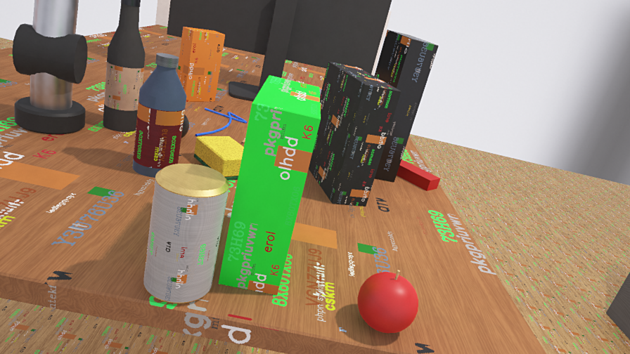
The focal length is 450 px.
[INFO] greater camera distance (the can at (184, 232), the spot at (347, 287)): the spot at (347, 287)
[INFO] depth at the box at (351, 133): 68 centimetres
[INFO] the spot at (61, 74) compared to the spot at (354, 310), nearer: the spot at (354, 310)
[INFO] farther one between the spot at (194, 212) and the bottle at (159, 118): the bottle at (159, 118)
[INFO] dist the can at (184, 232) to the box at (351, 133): 35 centimetres
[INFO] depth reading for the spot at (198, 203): 39 centimetres
